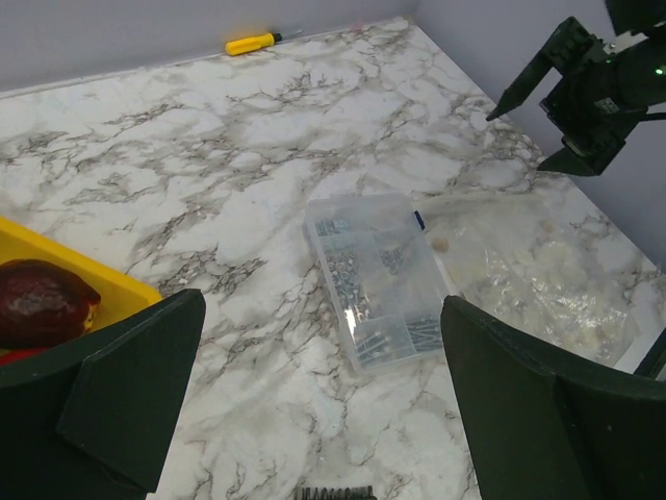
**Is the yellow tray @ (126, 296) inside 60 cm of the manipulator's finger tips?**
Yes

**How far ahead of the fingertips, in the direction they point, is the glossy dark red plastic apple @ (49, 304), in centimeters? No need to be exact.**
9 cm

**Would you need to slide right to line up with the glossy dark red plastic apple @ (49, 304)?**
No

